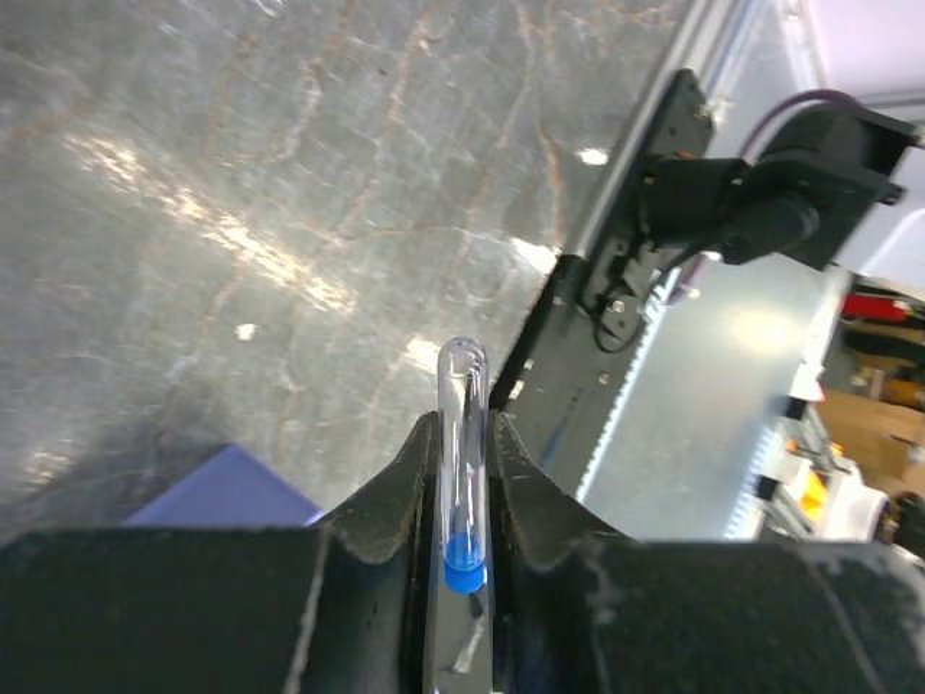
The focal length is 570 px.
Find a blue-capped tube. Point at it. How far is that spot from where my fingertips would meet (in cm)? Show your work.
Where the fingertips would meet: at (464, 420), depth ≈ 14.9 cm
Blue-capped tube: at (460, 365), depth ≈ 13.1 cm
Forward = object depth - fingertip depth = 13.1 - 14.9 = -1.8 cm
Right of the fingertips ≈ -0.1 cm
Down from the fingertips ≈ -1.5 cm
Total distance = √(forward² + right² + down²) = √((-1.8)² + (-0.1)² + (-1.5)²) = 2.3 cm
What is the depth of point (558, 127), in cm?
34.3
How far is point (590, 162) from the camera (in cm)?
37.1
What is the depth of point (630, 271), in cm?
39.7
